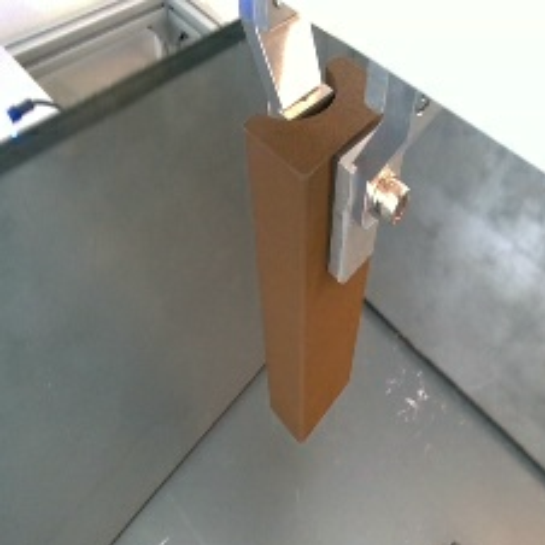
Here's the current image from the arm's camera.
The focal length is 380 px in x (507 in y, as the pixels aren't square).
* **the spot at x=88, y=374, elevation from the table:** 0.08 meters
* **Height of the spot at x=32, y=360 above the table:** 0.10 meters
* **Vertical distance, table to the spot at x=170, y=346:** 0.06 meters
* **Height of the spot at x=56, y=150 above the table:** 0.17 meters
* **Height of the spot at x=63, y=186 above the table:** 0.15 meters
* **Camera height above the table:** 0.35 meters
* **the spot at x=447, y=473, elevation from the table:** 0.00 meters
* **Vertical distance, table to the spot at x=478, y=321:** 0.05 meters
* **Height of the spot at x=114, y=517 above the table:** 0.02 meters
